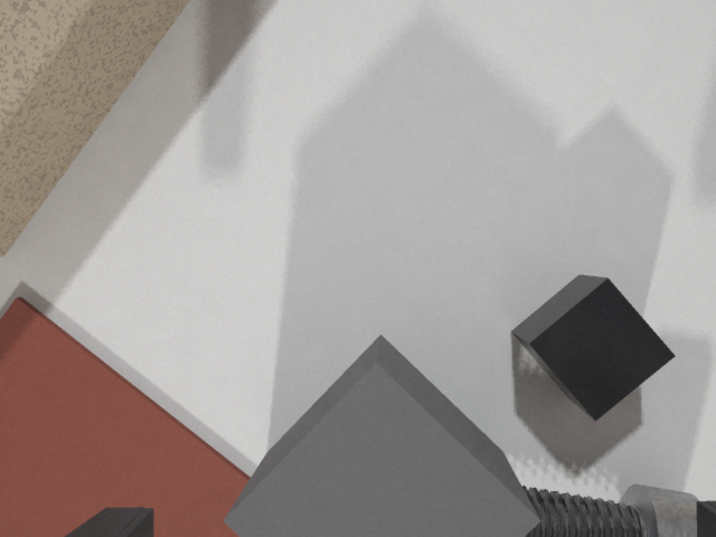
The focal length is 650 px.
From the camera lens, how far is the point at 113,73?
15.6cm

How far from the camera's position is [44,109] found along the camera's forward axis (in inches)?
5.57

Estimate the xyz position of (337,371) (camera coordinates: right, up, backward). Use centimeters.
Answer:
(-0.5, -2.6, -16.5)

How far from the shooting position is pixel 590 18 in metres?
0.159

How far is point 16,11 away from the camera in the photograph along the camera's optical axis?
13.2 centimetres

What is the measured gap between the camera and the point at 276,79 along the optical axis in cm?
16.4

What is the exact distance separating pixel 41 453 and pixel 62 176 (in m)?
0.072

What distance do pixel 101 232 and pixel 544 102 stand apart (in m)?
0.117

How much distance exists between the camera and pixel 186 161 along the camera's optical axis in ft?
0.543

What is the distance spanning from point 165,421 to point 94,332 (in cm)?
2.9

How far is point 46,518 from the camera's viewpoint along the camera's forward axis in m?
0.167

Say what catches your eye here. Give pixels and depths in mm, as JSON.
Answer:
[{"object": "tile", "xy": [95, 443], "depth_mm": 166}, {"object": "block", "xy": [383, 465], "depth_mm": 122}]

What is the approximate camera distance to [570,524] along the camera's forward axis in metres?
0.145

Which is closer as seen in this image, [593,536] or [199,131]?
[593,536]

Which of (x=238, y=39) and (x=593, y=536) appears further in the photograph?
(x=238, y=39)

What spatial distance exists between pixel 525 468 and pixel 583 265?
5.3cm

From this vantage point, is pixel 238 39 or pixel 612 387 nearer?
pixel 612 387

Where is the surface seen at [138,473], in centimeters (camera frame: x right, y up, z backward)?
(-5.6, -5.2, -16.6)
